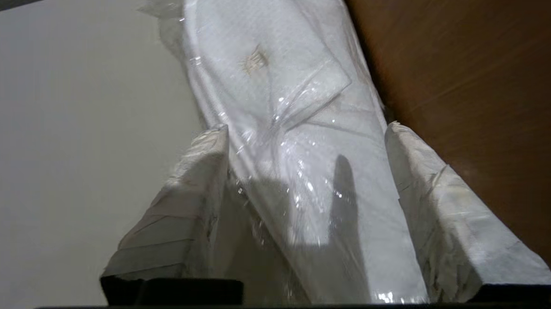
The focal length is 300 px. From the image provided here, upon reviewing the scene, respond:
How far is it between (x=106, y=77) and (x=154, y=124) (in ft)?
0.155

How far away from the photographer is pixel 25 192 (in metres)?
0.188

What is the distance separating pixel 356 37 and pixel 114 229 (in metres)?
0.198

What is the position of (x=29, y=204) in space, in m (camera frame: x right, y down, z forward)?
(-0.149, 0.030, 0.187)

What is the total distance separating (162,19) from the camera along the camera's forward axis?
0.215m

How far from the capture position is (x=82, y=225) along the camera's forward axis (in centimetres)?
18.6

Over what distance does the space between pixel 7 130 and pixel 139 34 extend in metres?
0.103

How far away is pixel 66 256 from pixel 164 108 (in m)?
0.106

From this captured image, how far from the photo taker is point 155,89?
20.5 centimetres

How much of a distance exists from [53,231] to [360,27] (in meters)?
0.230

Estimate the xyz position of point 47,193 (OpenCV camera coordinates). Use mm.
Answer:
(-140, 24, 189)

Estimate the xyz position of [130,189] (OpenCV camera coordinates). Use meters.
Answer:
(-0.091, 0.022, 0.192)

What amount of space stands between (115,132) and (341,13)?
0.170 m

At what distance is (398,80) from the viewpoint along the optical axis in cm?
17.3

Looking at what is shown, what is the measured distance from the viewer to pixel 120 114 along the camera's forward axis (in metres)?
0.200

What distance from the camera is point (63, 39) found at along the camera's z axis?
208mm

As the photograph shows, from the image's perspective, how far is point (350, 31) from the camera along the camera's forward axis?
0.203m

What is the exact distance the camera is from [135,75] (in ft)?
0.675
